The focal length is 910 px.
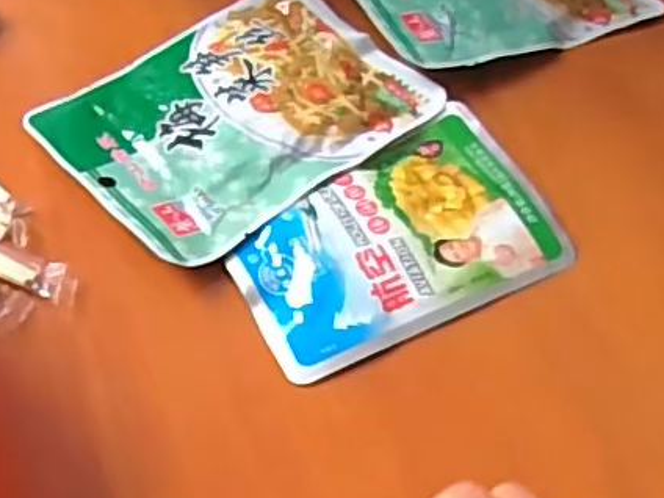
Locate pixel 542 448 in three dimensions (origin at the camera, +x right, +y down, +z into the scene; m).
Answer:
(0.072, 0.069, 0.322)

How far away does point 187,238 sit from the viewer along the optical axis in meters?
0.348

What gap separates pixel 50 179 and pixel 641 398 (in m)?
0.240

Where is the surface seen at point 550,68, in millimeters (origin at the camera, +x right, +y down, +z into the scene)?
(99, -83, 436)

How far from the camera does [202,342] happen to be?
0.329 m

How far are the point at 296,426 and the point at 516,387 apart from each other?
8.1 cm

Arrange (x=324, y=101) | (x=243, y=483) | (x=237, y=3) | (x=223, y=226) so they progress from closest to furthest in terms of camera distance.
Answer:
(x=243, y=483) → (x=223, y=226) → (x=324, y=101) → (x=237, y=3)

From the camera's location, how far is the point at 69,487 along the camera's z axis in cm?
29.4

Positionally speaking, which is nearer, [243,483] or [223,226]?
[243,483]

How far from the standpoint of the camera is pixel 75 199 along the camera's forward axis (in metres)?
0.357

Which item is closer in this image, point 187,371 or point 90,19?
point 187,371

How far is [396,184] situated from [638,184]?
0.347ft

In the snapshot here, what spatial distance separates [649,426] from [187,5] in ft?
0.899

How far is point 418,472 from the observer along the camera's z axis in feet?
1.016

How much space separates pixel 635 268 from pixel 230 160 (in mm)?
166

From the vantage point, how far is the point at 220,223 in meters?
0.355

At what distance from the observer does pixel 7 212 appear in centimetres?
35.0

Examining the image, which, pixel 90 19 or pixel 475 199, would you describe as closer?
pixel 475 199

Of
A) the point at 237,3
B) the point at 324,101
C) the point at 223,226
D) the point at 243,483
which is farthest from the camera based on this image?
the point at 237,3

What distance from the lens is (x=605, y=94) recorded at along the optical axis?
1.407ft

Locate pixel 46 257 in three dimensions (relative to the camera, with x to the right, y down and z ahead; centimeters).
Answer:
(-11.1, 0.3, 34.3)

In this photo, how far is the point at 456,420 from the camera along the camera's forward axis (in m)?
0.322

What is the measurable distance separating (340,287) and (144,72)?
14.1cm
